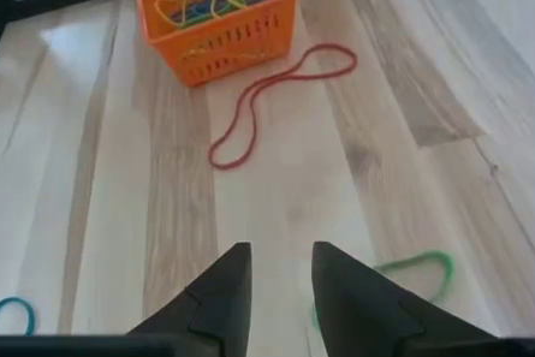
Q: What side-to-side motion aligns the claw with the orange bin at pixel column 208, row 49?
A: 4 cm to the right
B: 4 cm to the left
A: B
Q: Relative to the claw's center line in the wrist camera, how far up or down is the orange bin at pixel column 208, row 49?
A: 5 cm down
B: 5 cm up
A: B
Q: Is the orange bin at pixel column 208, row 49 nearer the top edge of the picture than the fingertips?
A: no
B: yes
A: B
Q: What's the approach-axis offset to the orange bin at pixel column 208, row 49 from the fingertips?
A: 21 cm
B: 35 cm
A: A
